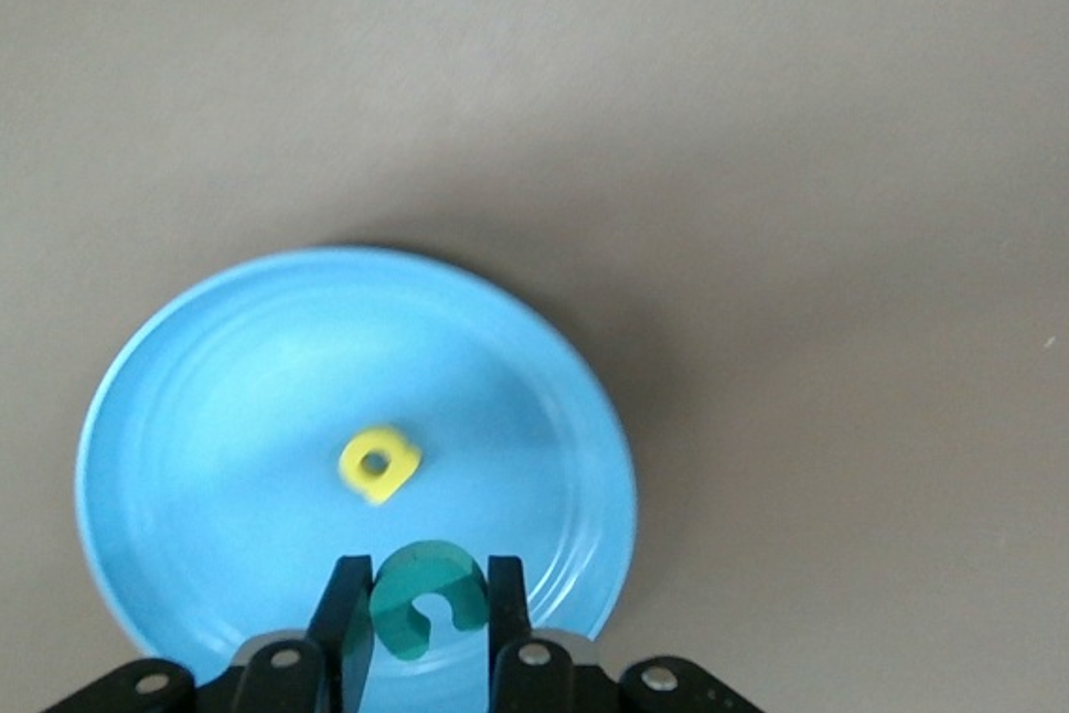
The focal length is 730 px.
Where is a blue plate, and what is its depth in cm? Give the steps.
Pixel: (217, 512)
Endpoints: (78, 485), (618, 423)
Size in the image = √((618 − 78)² + (485 − 423)²) = 544 px
Actual size ≈ 18.9 cm
Distance from the camera = focal length × actual size ÷ size in the image = 730 × 18.9 ÷ 544 = 25.4 cm
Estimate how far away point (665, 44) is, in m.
0.238
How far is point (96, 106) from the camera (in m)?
0.244
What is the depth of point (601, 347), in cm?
26.6
